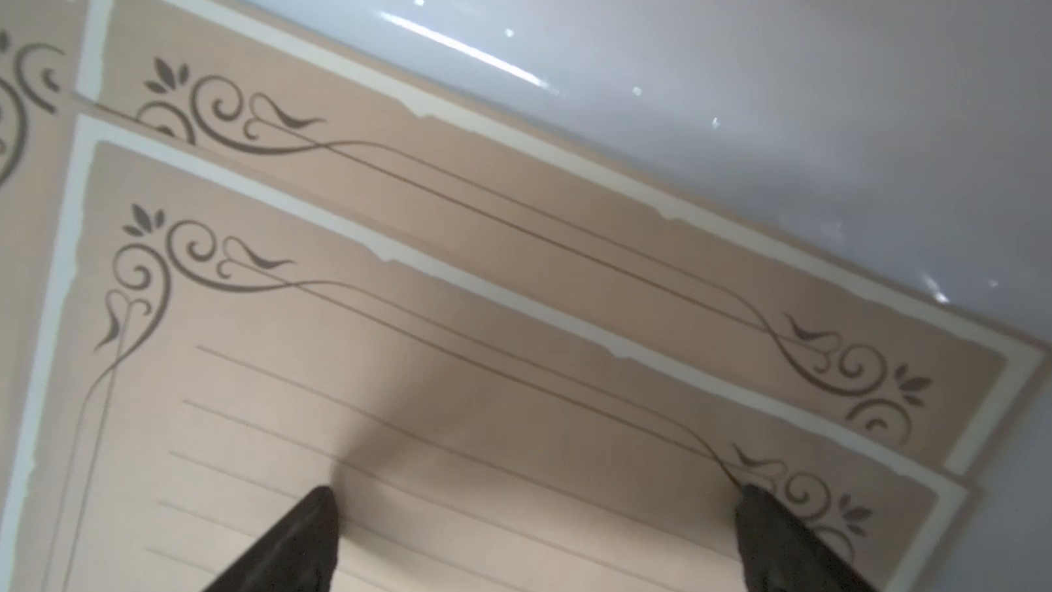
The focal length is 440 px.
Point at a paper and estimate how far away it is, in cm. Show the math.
Pixel: (271, 353)
Endpoints: (33, 376), (938, 537)
Apparent size = √((938 − 33)² + (537 − 376)²) = 919 px
Actual size ≈ 19.0 cm
Distance from the camera = focal length × actual size ÷ apparent size = 440 × 19.0 ÷ 919 = 9.1 cm
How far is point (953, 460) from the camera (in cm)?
8.9
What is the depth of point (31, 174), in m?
0.084
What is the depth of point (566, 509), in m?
0.092
